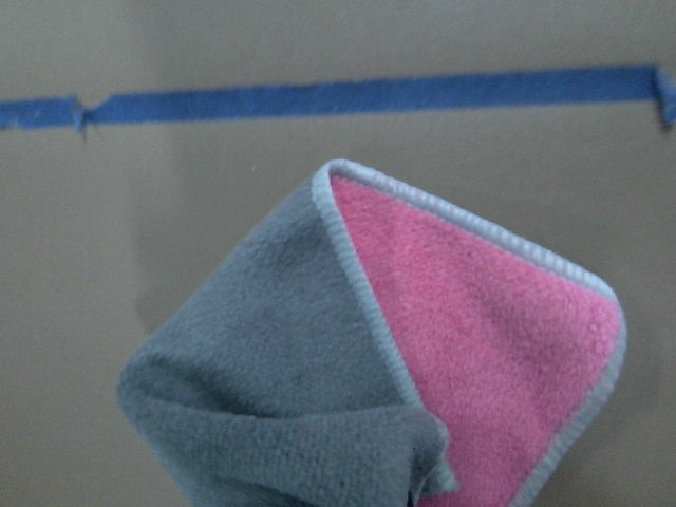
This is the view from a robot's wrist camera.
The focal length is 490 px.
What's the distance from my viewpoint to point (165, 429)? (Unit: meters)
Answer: Roughly 0.156 meters.
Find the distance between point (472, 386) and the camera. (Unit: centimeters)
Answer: Roughly 15.1 centimeters.
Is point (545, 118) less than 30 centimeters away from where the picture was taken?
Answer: Yes.
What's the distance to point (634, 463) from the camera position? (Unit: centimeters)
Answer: Roughly 16.6 centimeters.
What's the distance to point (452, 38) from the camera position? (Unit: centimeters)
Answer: Roughly 14.4 centimeters.
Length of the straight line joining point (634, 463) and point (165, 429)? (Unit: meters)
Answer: Roughly 0.157 meters.
